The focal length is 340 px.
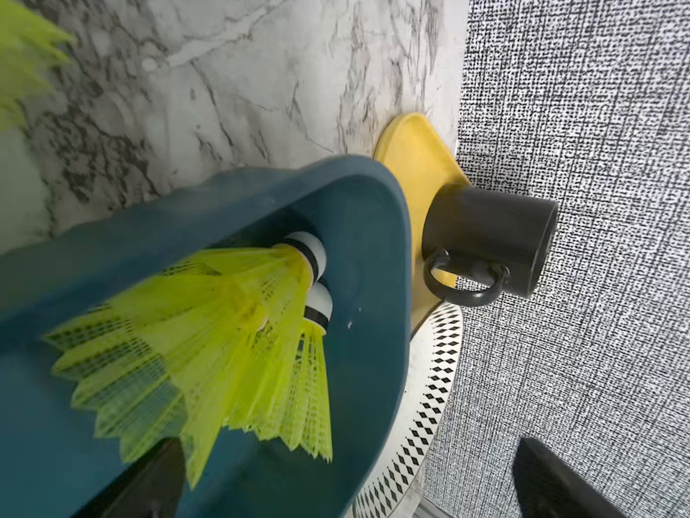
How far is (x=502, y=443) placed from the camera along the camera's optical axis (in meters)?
0.509

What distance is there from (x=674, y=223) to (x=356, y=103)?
12.52 inches

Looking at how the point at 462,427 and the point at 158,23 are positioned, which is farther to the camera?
the point at 462,427

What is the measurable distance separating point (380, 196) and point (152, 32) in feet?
0.292

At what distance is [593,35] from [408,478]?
428 millimetres

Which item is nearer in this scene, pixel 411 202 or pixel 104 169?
pixel 104 169

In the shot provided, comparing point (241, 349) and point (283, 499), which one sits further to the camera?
point (283, 499)

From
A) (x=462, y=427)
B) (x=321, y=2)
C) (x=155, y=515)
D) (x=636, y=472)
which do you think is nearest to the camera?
(x=155, y=515)

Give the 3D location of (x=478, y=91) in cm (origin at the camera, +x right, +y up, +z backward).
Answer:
(13.4, 15.8, -34.5)

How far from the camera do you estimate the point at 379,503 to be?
0.324 metres

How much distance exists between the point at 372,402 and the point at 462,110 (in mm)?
297

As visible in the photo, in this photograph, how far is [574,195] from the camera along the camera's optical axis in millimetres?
345

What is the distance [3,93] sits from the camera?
84mm

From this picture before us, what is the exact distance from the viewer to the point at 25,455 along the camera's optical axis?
0.105 metres

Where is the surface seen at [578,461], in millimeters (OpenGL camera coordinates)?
(308, -250, -451)

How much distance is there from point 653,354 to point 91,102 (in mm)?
490

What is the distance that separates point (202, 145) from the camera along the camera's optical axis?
0.129 meters

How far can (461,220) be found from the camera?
29.6 centimetres

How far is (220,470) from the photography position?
6.85 inches

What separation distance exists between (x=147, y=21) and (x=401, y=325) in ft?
0.495

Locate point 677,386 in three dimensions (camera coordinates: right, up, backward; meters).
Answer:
(0.343, -0.123, -0.353)

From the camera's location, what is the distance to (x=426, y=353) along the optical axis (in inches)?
14.90

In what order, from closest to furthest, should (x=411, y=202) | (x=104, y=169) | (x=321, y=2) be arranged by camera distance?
1. (x=104, y=169)
2. (x=321, y=2)
3. (x=411, y=202)
